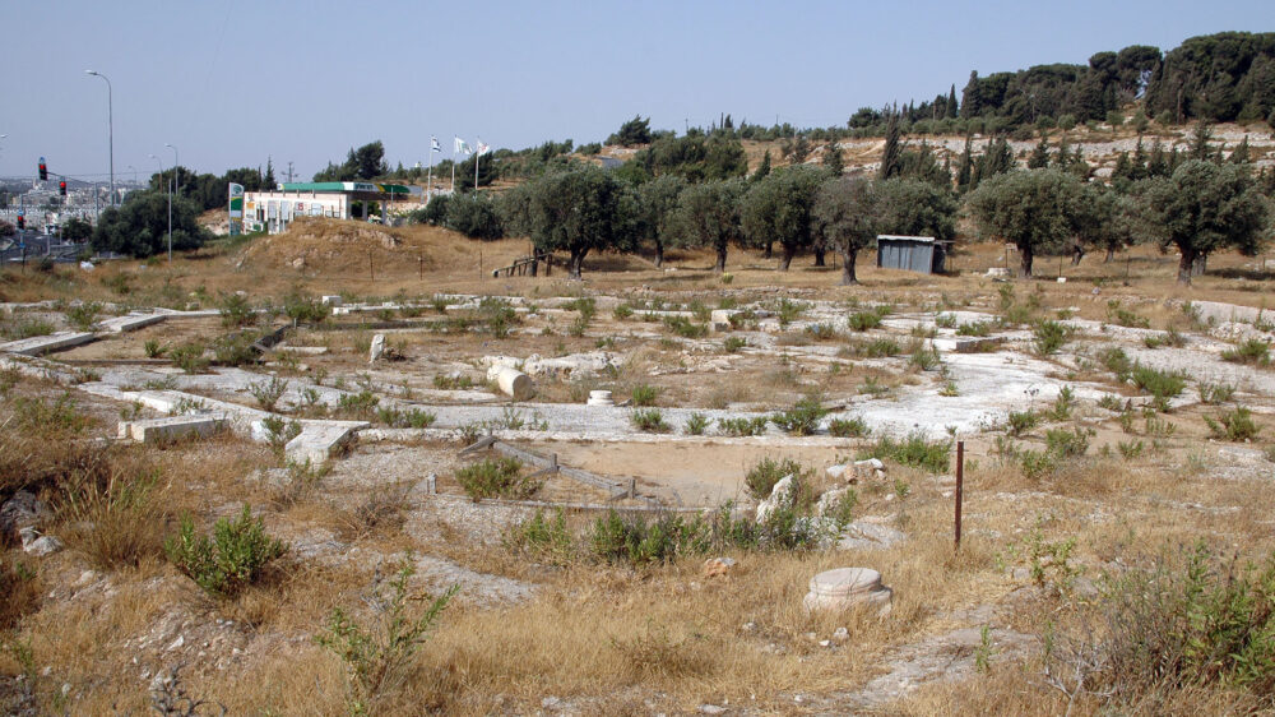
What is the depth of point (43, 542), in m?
6.520
